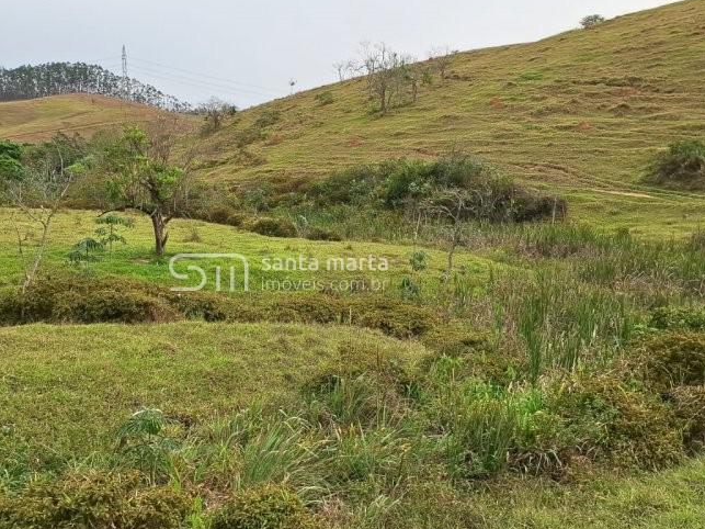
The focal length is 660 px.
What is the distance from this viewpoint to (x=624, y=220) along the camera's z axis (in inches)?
1029

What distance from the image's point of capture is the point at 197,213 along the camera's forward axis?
25.8 m

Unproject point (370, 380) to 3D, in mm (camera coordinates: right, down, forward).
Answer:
(182, 1280, 7359)

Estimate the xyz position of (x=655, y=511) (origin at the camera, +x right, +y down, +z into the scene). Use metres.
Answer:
(2.31, 1.90, 5.33)

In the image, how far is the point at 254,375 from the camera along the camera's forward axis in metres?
8.02

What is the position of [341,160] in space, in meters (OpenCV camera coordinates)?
(-0.72, -6.18, 39.93)

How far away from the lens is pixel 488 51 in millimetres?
68073

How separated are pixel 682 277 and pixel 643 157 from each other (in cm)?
2201

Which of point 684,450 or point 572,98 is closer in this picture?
point 684,450

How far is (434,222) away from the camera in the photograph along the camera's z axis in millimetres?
25972

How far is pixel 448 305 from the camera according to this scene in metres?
12.4

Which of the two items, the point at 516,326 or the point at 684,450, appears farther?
the point at 516,326

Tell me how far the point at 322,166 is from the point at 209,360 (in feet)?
103

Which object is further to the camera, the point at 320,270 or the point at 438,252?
the point at 438,252

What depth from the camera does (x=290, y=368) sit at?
27.7 feet

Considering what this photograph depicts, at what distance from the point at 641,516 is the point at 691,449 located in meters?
1.81

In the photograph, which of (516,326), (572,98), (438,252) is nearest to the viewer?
(516,326)

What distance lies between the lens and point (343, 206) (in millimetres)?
29689

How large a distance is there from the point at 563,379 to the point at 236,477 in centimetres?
417

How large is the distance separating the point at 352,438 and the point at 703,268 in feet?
37.2

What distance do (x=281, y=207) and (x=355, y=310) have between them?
2015 cm

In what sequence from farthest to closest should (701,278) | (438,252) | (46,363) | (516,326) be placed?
1. (438,252)
2. (701,278)
3. (516,326)
4. (46,363)

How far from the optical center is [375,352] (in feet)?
27.1
